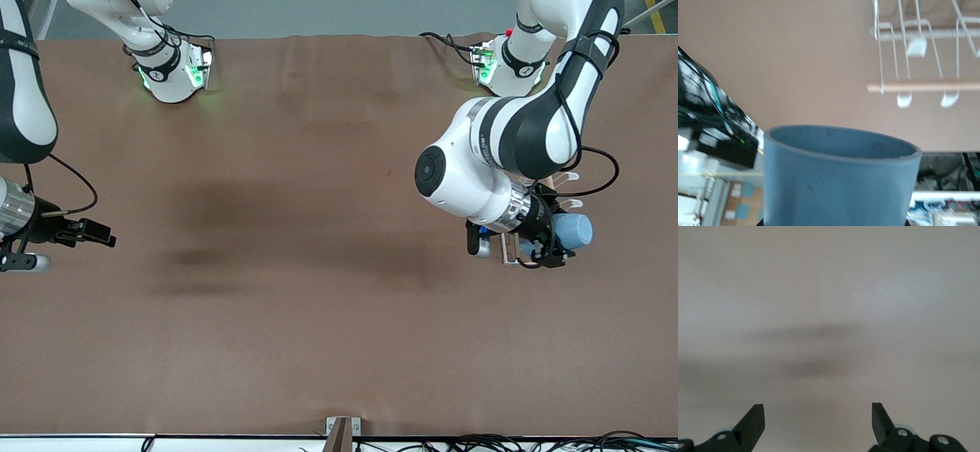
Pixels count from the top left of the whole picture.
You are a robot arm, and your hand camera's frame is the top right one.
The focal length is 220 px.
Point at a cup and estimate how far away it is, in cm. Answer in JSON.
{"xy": [837, 197], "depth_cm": 8.0}
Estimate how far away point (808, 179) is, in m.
0.08
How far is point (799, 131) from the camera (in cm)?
12.3
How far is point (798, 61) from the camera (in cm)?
47.9
